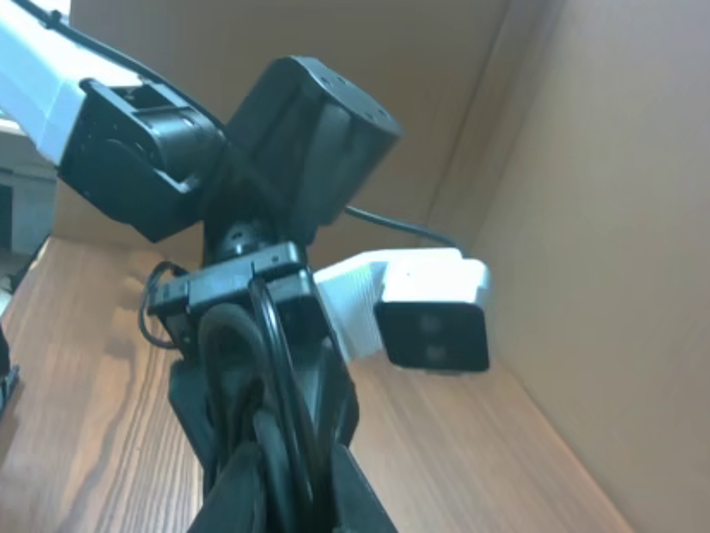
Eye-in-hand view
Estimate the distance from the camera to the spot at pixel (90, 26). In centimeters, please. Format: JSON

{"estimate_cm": 82.1}

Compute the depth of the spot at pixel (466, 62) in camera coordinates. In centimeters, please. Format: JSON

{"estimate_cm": 97.2}

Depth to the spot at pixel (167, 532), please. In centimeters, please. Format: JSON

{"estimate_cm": 50.4}

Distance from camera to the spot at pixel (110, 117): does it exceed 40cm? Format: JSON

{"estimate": false}

